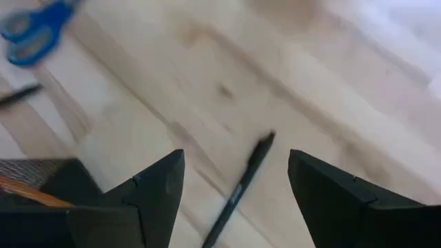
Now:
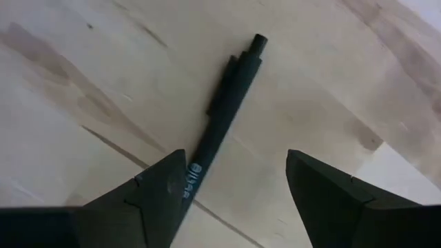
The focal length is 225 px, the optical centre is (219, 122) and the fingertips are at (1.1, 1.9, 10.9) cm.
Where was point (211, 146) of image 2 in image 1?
[249, 176]
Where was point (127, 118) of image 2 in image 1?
[212, 162]
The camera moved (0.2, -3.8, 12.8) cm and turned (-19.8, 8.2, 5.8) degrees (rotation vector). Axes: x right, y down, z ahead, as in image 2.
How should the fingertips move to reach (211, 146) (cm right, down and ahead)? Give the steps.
Same point in image 1: (249, 176)
Lens distortion: small
Without the rotation = (249, 176) rotated by (19.8, -8.2, -5.8) degrees = (217, 95)
Shift in y = 95 - 146 = -51 px
Pixels from centre = 95 - 122 = -27 px
Depth = (focal length * move down - pixels from centre * move ahead) / shift = (225 * (-3.8) - (-27) * 12.8) / (-51) = (-855 - (-345.6)) / (-51) = -509.4 / (-51) = 10.0 cm
Right of the camera = (x - centre x) * depth / focal length = (211 - 219) * 10.0 / 225 = -0.4 cm
Down from the camera = (y - centre y) * depth / focal length = (146 - 122) * 10.0 / 225 = 1.1 cm
Offset = (right, down, depth) - fingertips = (-0.4, 1.1, 10.0) - (1.1, 1.9, 10.9) = (-1.5, -0.8, -0.9) cm
Would closing now pinch that exact spot? maybe
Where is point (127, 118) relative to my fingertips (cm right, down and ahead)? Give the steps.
Same point in image 1: (212, 162)
Lens distortion: small
Without the rotation = (212, 162) rotated by (19.8, -8.2, -5.8) degrees = (179, 86)
Shift in x = 179 - 127 = 52 px
Pixels from centre = 179 - 219 = -40 px
Depth = (focal length * move right - pixels from centre * move ahead) / shift = (225 * 0.2 - (-40) * 12.8) / 52 = (45 - (-512)) / 52 = 557 / 52 = 10.7 cm
Right of the camera = (x - centre x) * depth / focal length = (127 - 219) * 10.7 / 225 = -4.4 cm
Down from the camera = (y - centre y) * depth / focal length = (118 - 122) * 10.7 / 225 = -0.2 cm
Offset = (right, down, depth) - fingertips = (-4.4, -0.2, 10.7) - (1.1, 1.9, 10.9) = (-5.5, -2.1, -0.2) cm
Would closing now pinch that exact spot? no
